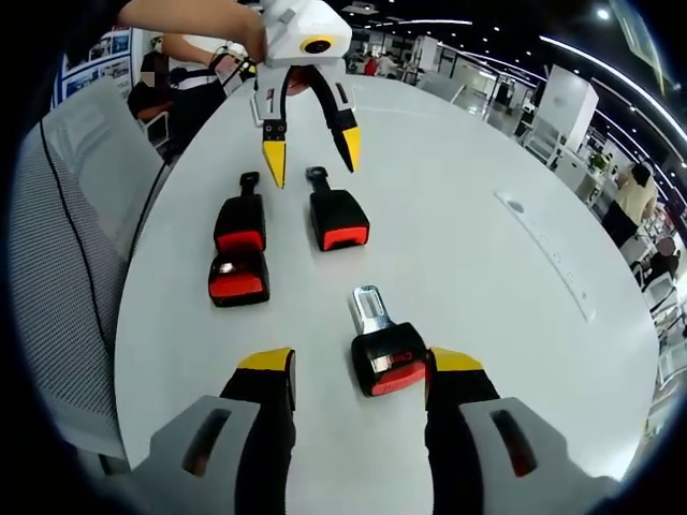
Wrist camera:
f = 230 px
Which is farther away in this picture, the spot at (312, 322) or the spot at (288, 108)?
=> The spot at (288, 108)
Which is farther away in this picture, the spot at (537, 223) or the spot at (342, 308)?
=> The spot at (537, 223)
Which is farther away in this picture, the spot at (222, 350) or the spot at (348, 134)?
=> The spot at (348, 134)
depth from camera for the spot at (317, 175)
Don't use digits.
=> Thirty centimetres
